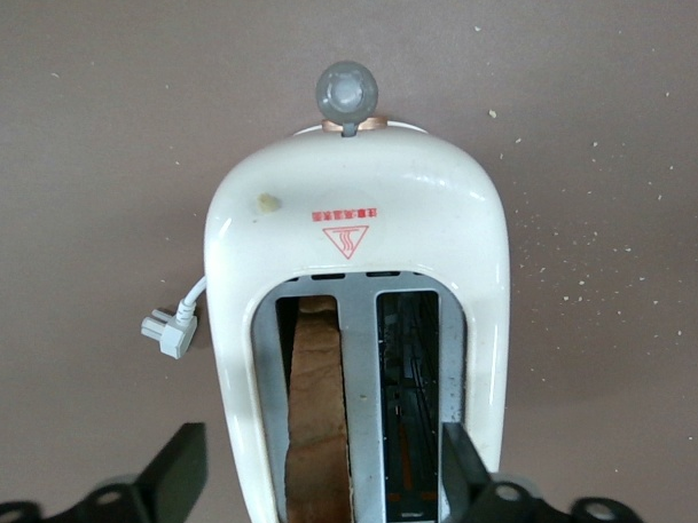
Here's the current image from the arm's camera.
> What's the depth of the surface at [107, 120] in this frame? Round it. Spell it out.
thirty-two centimetres
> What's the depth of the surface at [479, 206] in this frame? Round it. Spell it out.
seventeen centimetres
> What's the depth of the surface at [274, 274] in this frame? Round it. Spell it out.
seventeen centimetres
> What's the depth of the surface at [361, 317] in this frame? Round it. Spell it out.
eighteen centimetres
